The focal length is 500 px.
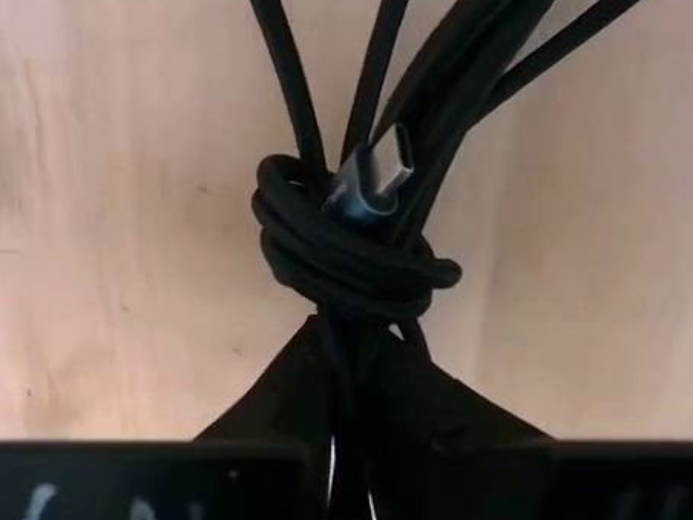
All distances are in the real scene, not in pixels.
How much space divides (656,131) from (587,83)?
1.8cm

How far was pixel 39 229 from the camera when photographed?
11.1 centimetres

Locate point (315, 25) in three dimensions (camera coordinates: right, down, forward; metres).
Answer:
(-0.007, -0.047, 0.100)

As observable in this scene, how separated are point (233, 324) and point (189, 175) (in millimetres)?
38

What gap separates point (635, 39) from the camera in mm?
103

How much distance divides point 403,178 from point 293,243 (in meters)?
0.021

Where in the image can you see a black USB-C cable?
[342, 255]

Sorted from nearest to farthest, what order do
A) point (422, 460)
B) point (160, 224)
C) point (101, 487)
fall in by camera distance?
point (101, 487)
point (422, 460)
point (160, 224)

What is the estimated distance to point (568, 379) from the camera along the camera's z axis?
0.129 metres

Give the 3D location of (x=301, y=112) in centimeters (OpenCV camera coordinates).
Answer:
(-0.9, -2.8, 9.4)

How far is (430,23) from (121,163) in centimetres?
7.2

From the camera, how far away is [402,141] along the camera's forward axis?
0.081 metres

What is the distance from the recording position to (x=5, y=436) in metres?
0.130

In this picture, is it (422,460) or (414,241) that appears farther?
(414,241)

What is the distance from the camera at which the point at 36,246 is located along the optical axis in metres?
0.113

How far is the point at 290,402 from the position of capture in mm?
66

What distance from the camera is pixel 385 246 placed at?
0.084 metres

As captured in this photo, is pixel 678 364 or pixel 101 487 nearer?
pixel 101 487
